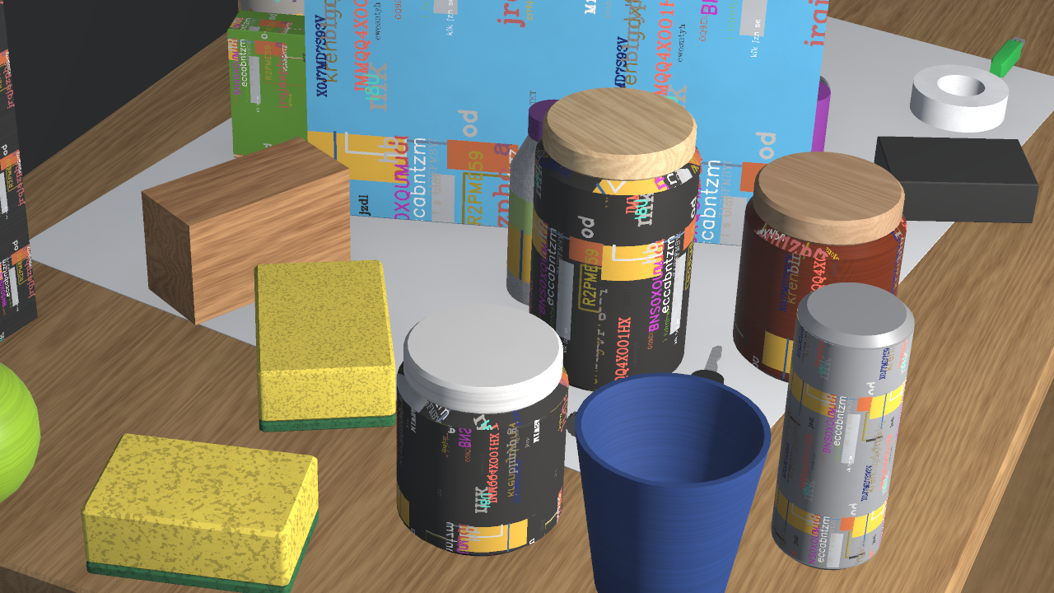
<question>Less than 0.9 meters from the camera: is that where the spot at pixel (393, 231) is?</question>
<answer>no</answer>
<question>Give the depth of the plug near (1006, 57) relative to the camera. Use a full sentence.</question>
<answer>The camera is separated from the plug near (1006, 57) by 1.456 meters.</answer>
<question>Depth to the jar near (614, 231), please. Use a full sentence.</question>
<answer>In camera coordinates, the jar near (614, 231) has a depth of 1.056 meters.</answer>
